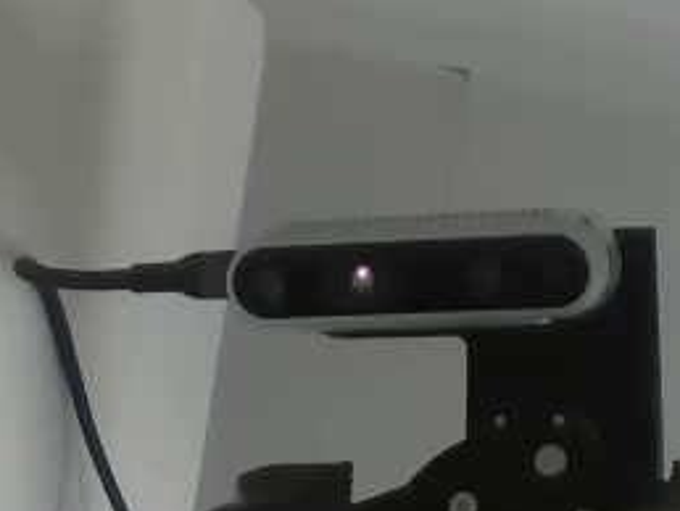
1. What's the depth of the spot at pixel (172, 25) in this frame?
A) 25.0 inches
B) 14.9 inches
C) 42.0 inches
A
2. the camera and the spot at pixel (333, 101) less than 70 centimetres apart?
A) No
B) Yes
A
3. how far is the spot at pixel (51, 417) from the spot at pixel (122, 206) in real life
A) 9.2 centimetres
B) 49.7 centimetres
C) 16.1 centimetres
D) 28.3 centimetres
A
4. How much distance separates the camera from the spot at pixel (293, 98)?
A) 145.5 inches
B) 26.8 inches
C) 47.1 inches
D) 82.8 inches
C
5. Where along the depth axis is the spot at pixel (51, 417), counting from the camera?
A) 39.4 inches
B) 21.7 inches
B
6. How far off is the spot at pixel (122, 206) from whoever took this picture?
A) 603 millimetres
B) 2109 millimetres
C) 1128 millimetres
A
